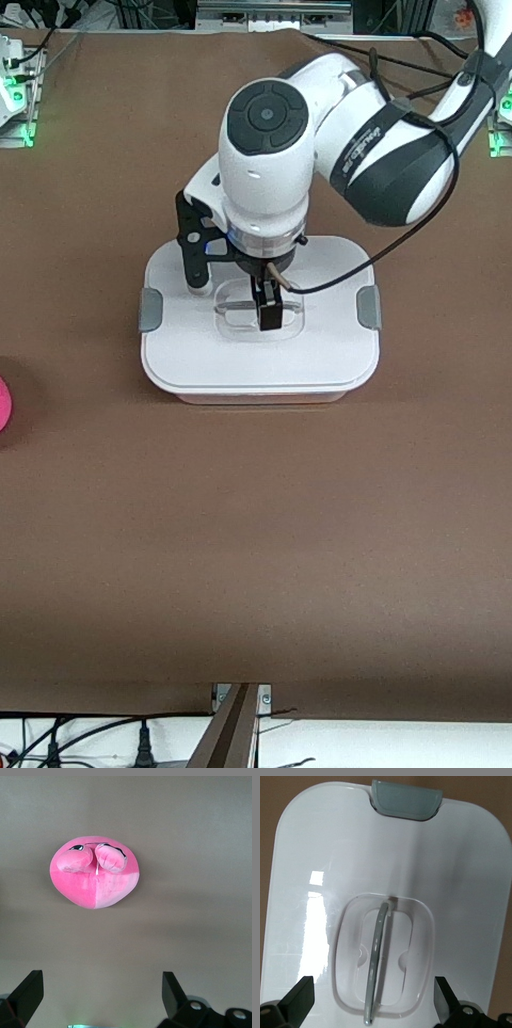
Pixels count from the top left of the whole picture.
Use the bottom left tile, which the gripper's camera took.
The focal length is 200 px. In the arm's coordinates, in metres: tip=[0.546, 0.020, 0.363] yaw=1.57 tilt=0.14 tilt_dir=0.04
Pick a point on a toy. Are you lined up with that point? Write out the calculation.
Toy: pixel (95, 870)
Going straight down, the gripper lands at: (110, 900)
Gap right in the picture ~ -0.025 m
Gap up in the picture ~ 0.063 m
Picture right, in the arm's axes = (cos(yaw), sin(yaw)) = (cos(1.57), sin(1.57)) = (0.001, 1.000)
Picture up, in the arm's axes = (-sin(yaw), cos(yaw)) = (-1.000, 0.001)
Move = gap right * picture right + gap up * picture up = -0.025 * (0.001, 1.000) + 0.063 * (-1.000, 0.001) = (-0.063, -0.025) m
New position = tip + move = (0.546, 0.020) + (-0.063, -0.025) = (0.483, -0.005) m
Distance to move = sqrt((-0.063)**2 + (-0.025)**2) = 0.068 m
Lined up (within 0.02 m)? 0.068 >= 0.02, so no
